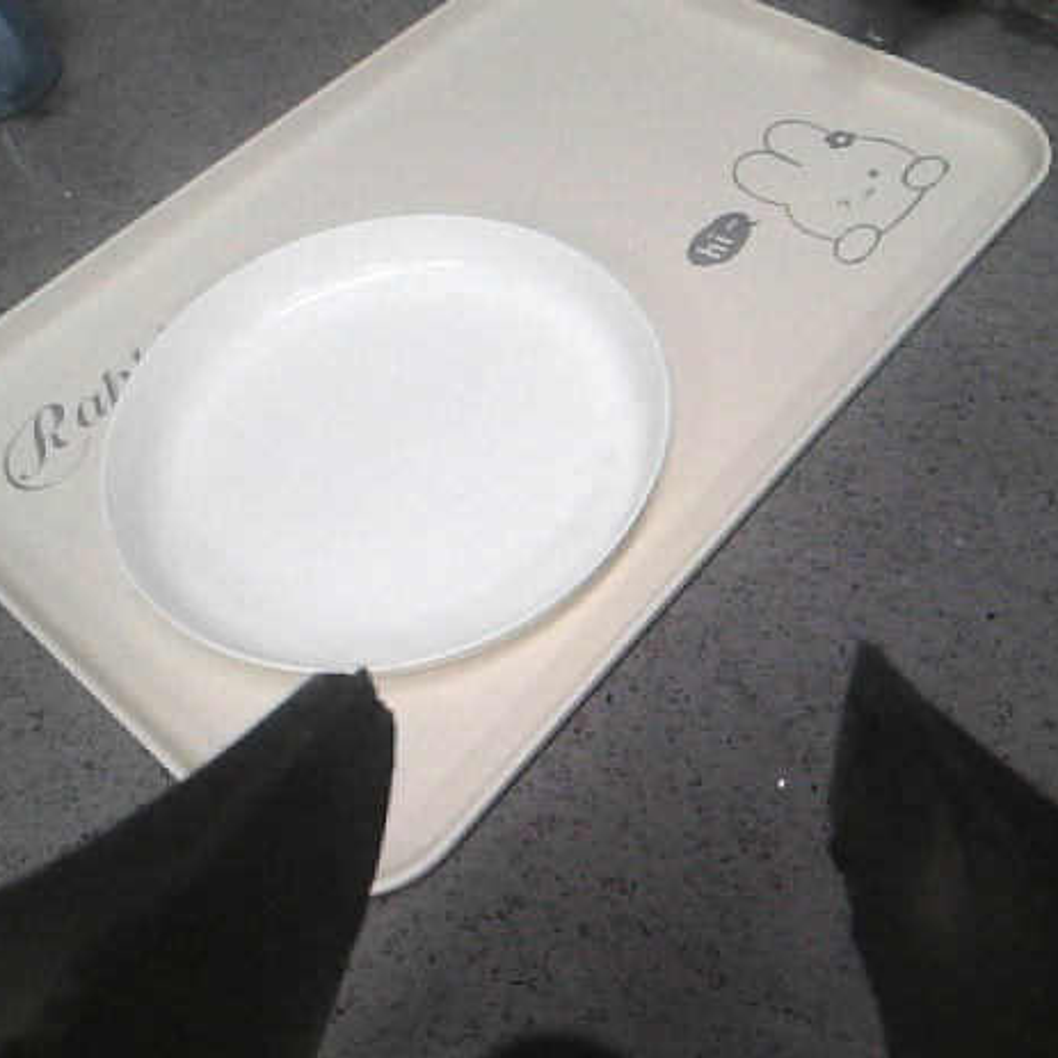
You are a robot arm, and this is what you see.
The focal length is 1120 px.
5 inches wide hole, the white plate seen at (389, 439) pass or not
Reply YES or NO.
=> NO.
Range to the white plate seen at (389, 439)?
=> 15.0 inches.
